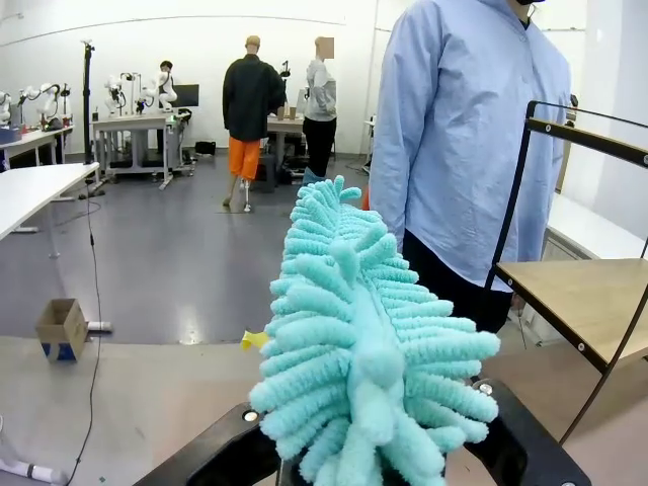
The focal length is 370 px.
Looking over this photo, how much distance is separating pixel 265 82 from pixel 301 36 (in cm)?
272.1

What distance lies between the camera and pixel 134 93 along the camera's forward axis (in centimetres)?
402.9

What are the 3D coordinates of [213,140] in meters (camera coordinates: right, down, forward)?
(-1.696, -1.654, 5.263)

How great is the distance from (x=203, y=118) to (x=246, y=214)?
2.72 m

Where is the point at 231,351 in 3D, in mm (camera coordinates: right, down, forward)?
(-442, 491, 1661)

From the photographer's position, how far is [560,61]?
638 mm

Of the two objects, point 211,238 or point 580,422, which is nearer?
point 580,422

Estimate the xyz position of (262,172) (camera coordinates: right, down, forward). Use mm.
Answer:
(-693, -856, 4038)

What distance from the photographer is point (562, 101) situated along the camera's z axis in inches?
25.34

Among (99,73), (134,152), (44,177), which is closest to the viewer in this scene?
(44,177)

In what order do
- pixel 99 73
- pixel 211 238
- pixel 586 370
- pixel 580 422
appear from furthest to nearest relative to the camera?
pixel 99 73 > pixel 211 238 > pixel 586 370 > pixel 580 422

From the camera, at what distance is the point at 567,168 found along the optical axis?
68.65 inches

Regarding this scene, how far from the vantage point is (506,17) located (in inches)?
22.32

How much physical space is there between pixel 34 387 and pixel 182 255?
1.42 m

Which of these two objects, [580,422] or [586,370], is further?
[586,370]

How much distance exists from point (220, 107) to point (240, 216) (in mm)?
2743

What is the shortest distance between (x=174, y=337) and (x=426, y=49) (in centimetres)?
166.6

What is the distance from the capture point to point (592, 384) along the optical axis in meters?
0.43

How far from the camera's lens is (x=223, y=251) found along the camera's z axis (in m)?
2.57

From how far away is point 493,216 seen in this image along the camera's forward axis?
2.113ft

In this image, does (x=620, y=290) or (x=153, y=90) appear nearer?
(x=620, y=290)

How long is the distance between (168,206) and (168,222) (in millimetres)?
439

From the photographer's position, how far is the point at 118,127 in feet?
10.87
